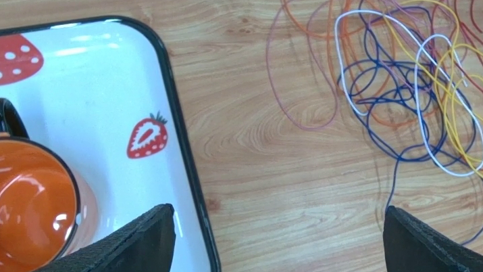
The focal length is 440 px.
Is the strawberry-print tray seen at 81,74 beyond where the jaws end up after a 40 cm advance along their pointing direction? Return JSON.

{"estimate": false}

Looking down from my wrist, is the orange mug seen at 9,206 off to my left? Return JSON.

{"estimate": true}

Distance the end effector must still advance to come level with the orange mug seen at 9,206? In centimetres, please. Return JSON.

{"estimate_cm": 10.3}

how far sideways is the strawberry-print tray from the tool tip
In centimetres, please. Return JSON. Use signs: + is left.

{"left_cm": 16.9}

